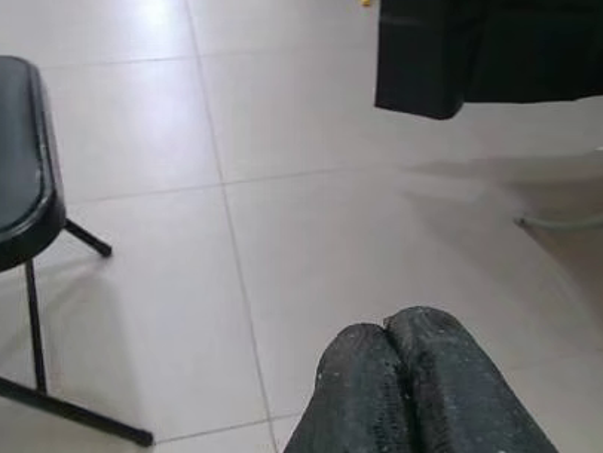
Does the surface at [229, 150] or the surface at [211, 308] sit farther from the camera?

Checking the surface at [229, 150] against the surface at [211, 308], the farther from the camera turns out to be the surface at [229, 150].

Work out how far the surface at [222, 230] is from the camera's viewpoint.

The estimated depth of the surface at [222, 230] from the camera is 122.9 centimeters.

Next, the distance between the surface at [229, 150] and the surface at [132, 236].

From the surface at [229, 150] to the surface at [132, 236] it is 31.7 centimeters.

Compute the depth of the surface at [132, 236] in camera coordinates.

From where the picture was taken, the surface at [132, 236] is about 122.5 centimeters away.

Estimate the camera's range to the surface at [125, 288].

In this image, the depth of the surface at [125, 288] is roughly 113.3 centimeters.

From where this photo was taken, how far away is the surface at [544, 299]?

The picture puts the surface at [544, 299] at a depth of 108.4 centimeters.

